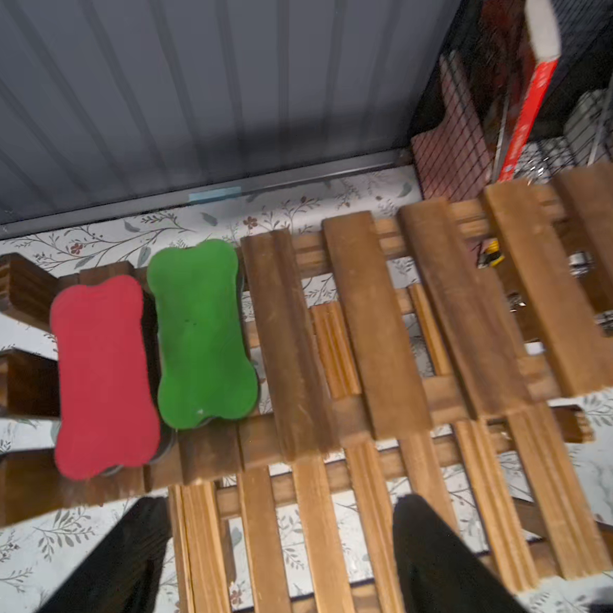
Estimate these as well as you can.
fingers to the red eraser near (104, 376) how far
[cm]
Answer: 7.9 centimeters
